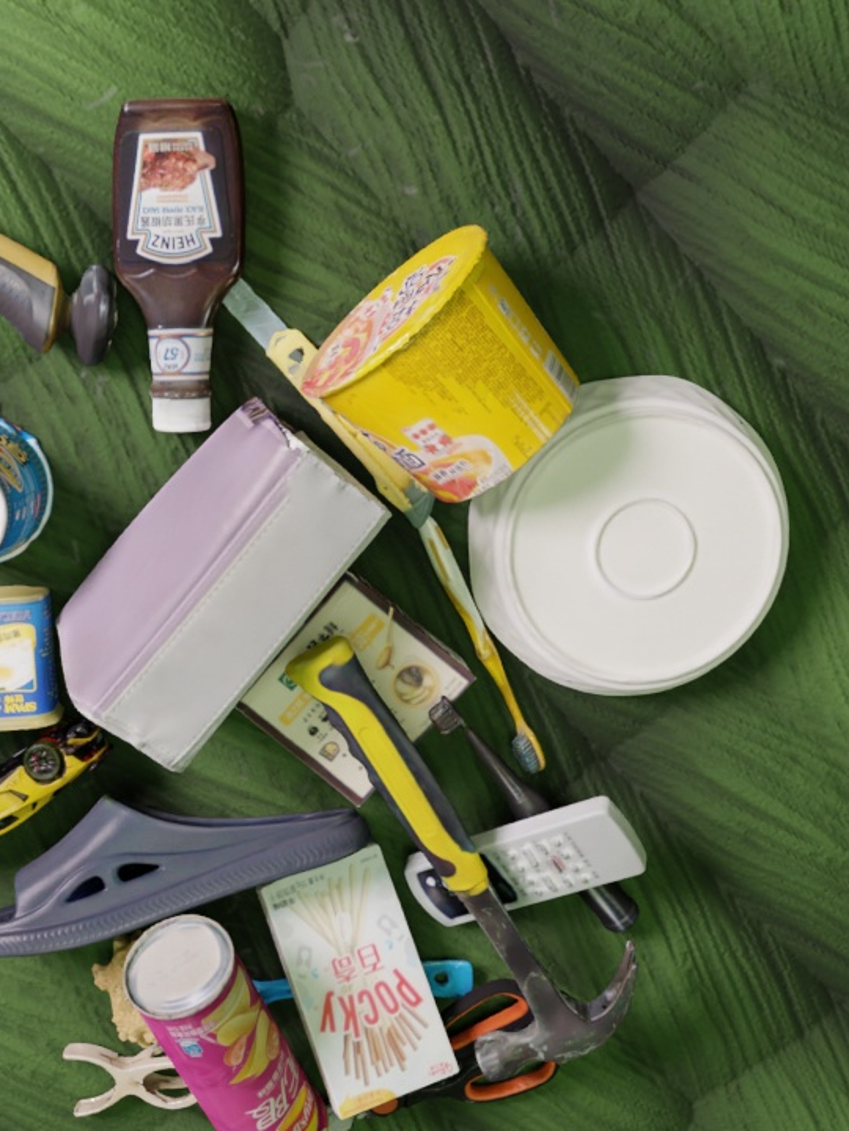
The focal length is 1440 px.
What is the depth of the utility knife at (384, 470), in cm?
90.0
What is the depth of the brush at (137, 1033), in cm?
96.5
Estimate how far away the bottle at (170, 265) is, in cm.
87.2
